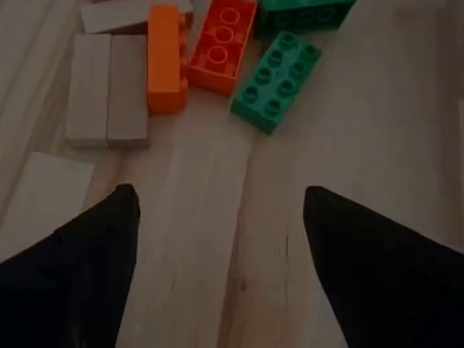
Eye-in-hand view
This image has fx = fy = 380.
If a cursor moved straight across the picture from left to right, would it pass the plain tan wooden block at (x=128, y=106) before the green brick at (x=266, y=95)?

Yes

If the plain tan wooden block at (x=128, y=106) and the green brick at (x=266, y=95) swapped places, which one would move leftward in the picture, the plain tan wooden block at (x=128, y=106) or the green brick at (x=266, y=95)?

The green brick

